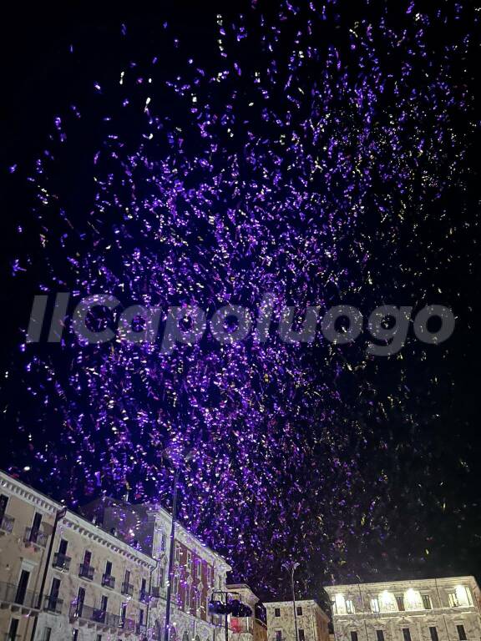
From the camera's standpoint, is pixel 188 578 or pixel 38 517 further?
pixel 188 578

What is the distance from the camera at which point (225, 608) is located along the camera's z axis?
23625 mm

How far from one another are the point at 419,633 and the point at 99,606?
37315 millimetres

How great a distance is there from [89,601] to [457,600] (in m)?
41.2

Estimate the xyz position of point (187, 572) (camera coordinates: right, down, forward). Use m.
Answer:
(-4.38, 20.86, 42.50)

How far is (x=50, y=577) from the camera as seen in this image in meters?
24.9

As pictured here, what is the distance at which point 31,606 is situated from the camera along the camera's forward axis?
23.0 m

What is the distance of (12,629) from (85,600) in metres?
5.69

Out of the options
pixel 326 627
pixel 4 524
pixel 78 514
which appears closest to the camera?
pixel 4 524

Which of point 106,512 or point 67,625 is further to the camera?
point 106,512

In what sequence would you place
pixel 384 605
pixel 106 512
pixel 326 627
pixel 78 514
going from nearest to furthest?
1. pixel 78 514
2. pixel 106 512
3. pixel 384 605
4. pixel 326 627

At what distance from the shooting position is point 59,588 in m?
25.5

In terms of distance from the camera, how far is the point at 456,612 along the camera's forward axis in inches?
2039

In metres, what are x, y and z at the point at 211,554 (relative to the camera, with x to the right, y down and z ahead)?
(-2.81, 22.84, 50.19)

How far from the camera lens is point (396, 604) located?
53.7 meters

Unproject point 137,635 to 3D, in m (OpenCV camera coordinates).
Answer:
(-6.45, 19.71, 32.19)

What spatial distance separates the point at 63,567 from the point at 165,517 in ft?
47.8

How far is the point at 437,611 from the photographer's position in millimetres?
52094

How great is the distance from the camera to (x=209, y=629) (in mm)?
46344

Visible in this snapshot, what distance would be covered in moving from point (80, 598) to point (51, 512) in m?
5.37

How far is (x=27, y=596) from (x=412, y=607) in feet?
145

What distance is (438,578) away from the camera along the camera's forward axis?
177ft

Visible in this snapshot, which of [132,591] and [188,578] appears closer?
[132,591]
